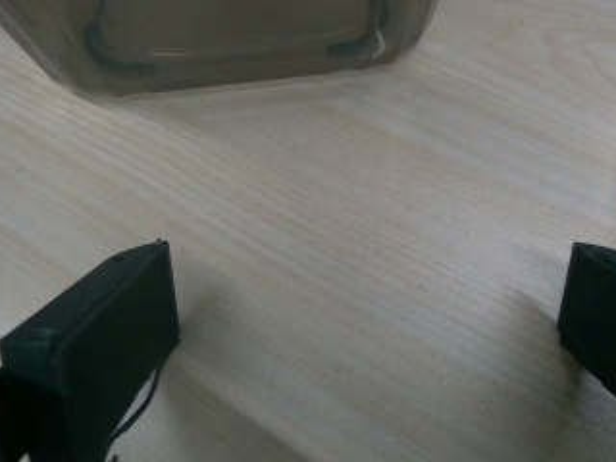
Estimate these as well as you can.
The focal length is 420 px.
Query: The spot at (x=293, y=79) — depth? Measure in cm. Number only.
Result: 13.5
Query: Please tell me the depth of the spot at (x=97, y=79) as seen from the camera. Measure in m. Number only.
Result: 0.125
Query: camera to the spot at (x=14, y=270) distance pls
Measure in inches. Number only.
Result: 4.3
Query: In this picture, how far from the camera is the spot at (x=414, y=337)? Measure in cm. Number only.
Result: 9.6
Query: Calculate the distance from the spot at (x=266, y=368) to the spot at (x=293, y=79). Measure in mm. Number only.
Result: 90
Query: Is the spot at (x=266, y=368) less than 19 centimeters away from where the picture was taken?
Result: yes
